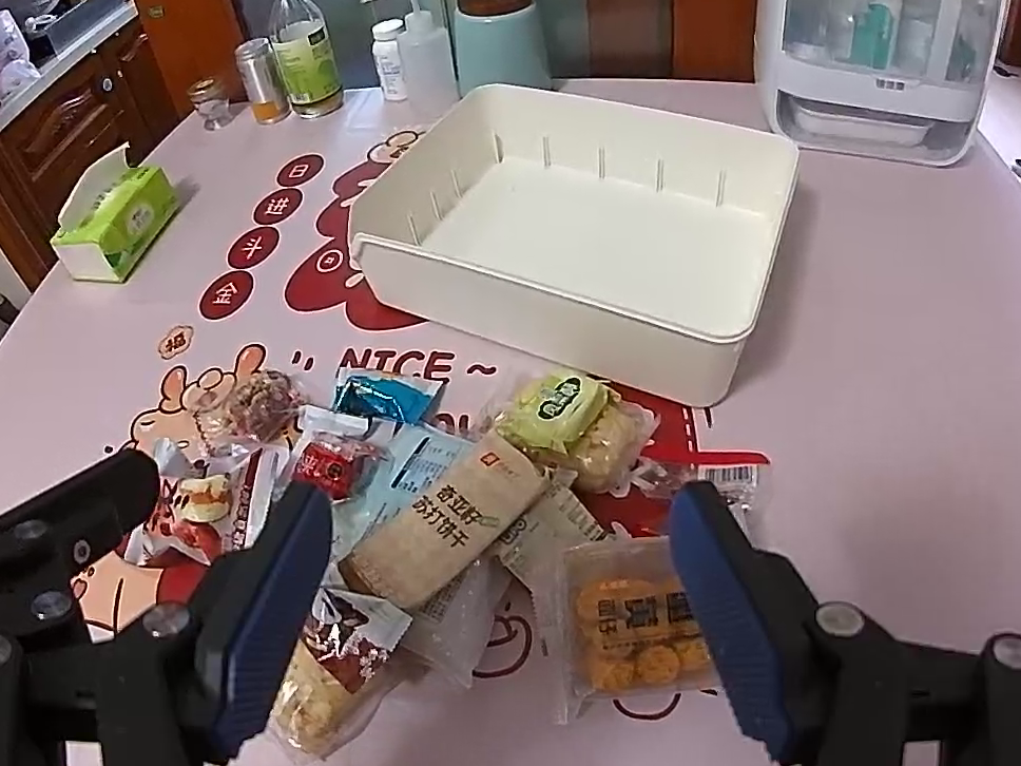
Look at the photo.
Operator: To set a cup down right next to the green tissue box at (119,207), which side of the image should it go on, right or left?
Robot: left
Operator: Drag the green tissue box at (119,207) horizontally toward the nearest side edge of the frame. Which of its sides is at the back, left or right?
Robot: right
